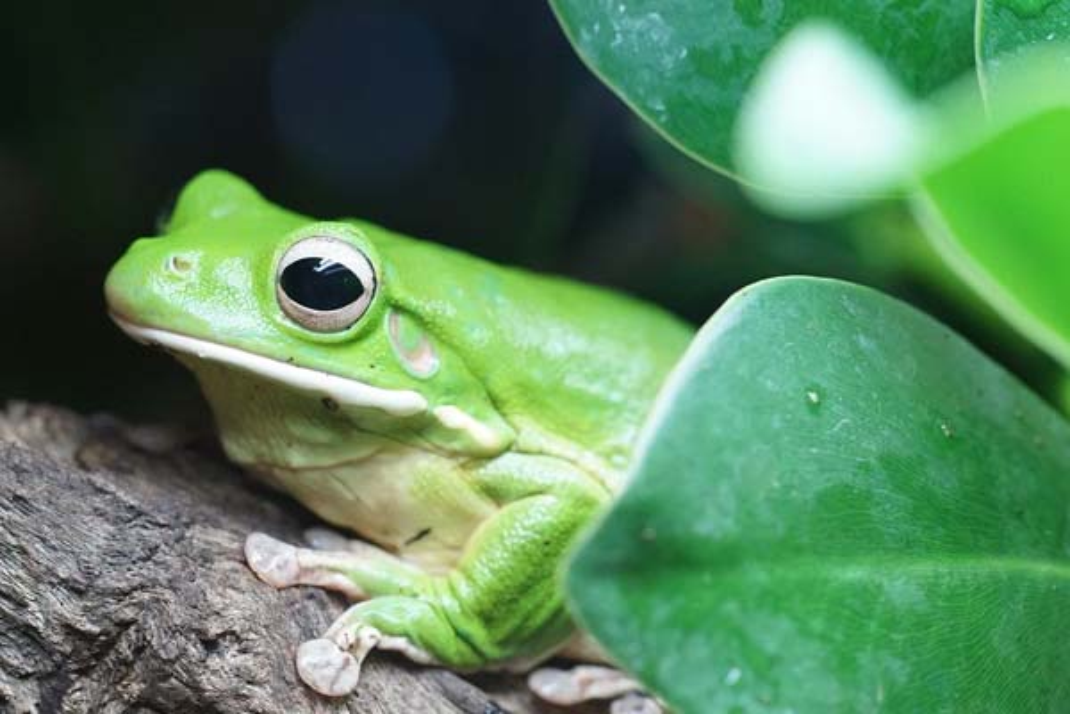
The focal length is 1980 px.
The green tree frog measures 37 mm across.
